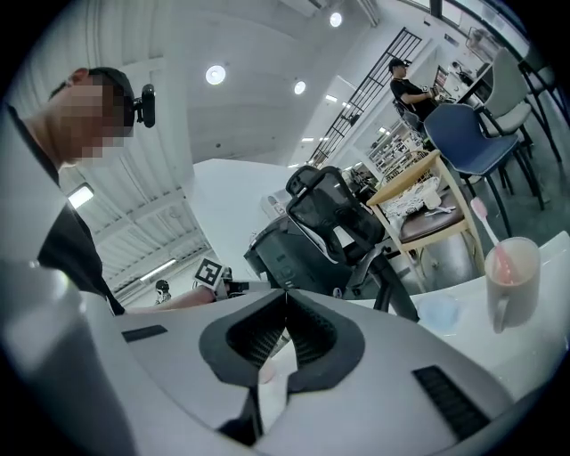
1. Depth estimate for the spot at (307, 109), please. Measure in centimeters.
508.5 centimeters
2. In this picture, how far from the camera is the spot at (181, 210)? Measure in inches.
93.2 inches
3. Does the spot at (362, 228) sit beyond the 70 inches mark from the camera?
Nope
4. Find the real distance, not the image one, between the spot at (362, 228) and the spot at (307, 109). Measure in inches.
267.2 inches
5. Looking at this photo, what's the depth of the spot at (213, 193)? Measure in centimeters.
260.2 centimeters
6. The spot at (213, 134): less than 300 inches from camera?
Yep
